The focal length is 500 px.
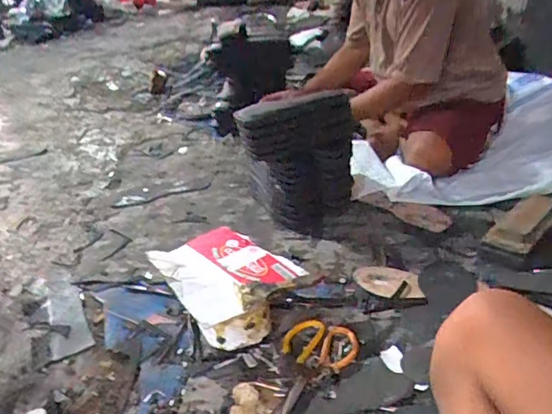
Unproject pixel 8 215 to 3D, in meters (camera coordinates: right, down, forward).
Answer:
(-0.651, 0.020, 1.219)

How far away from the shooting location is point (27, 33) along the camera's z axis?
244.7 cm

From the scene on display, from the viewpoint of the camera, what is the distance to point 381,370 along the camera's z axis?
761 millimetres

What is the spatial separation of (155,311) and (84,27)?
2002 mm

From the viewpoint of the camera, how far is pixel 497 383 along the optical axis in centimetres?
42.3

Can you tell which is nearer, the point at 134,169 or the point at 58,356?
the point at 58,356

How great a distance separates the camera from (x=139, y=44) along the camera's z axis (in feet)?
6.983

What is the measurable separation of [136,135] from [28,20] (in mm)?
1428

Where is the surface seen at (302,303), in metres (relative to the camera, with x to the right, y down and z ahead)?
(0.048, 0.174, 0.903)

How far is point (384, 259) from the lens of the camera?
3.326ft

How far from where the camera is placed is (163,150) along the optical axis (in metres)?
1.472

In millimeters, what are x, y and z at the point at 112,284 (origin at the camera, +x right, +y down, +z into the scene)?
(-317, 151, 972)

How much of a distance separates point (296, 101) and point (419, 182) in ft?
1.165

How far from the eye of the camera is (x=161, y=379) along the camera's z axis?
30.63 inches

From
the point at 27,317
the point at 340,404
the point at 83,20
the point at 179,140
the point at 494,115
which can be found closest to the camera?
the point at 340,404

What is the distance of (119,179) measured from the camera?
1.294m

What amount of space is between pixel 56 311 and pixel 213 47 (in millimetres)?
824

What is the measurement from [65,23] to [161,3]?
0.506m

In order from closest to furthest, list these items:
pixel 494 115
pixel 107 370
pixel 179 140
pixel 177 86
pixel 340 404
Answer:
pixel 340 404
pixel 107 370
pixel 179 140
pixel 494 115
pixel 177 86

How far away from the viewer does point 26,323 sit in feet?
2.911

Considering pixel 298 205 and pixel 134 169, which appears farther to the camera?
pixel 134 169

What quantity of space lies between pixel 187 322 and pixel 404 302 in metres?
0.383

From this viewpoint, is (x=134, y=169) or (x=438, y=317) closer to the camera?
(x=438, y=317)
